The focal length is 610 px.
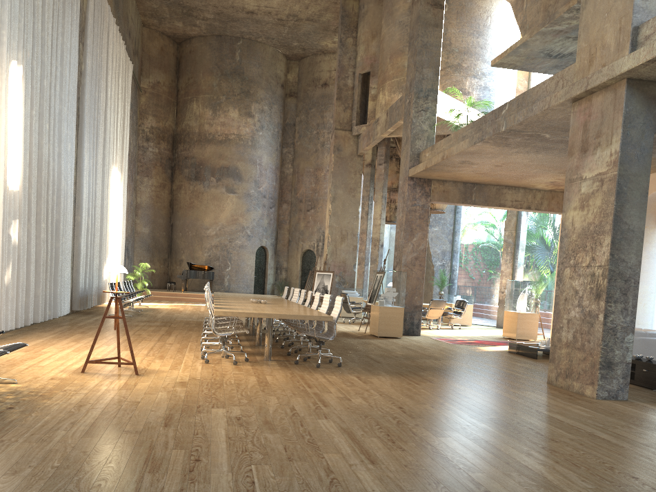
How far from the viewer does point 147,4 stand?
25.2 metres

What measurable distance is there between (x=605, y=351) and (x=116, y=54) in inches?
694

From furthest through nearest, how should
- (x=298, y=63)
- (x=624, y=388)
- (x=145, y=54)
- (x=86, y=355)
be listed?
(x=298, y=63) > (x=145, y=54) > (x=86, y=355) > (x=624, y=388)

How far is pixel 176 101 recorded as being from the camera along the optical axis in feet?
95.3

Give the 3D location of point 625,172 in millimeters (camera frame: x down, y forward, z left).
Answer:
(-872, 7439, -3569)

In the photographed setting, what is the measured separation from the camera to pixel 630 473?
13.8 ft

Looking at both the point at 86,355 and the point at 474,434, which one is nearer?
the point at 474,434

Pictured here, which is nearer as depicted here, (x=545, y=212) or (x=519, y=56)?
(x=519, y=56)

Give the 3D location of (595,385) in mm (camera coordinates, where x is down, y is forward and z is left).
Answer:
(1706, 7308, -3294)

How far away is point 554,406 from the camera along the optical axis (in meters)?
6.66

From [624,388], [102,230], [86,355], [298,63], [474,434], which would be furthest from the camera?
[298,63]

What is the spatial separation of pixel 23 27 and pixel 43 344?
5371 millimetres

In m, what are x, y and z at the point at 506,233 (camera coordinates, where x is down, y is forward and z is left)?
(-0.39, 20.19, -5.88)

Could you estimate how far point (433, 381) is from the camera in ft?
26.0

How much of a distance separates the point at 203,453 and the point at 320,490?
1.02m

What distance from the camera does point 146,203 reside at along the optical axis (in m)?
27.3

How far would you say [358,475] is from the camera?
3.81 m

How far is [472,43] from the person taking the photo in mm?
18366

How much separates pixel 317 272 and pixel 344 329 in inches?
192

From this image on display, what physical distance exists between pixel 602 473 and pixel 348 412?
233 centimetres

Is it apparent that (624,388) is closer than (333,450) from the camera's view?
No

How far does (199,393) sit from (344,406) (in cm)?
151

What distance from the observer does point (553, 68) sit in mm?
13883
